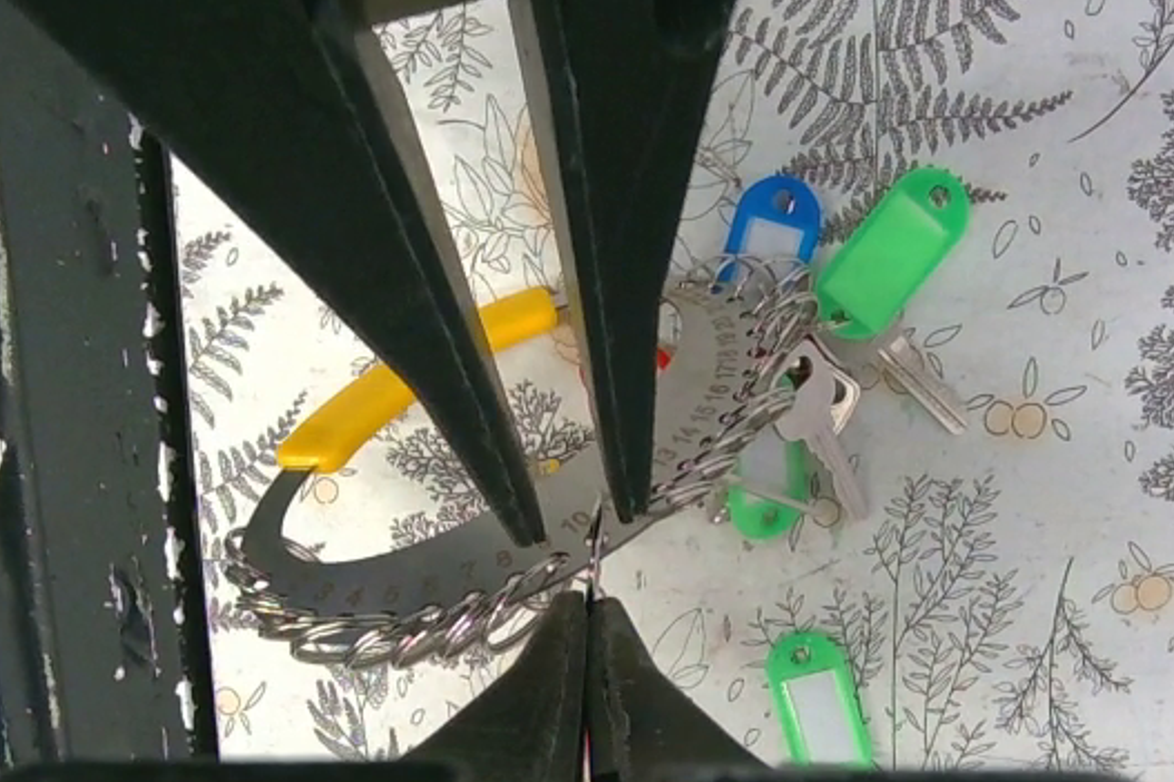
length (the green tag seen at (914, 226)) = 0.046 metres.
width of the green tag seen at (914, 226) = 0.021 metres.
the small metal key seen at (825, 399) to the green tag seen at (914, 226) straight line = 0.048 metres.
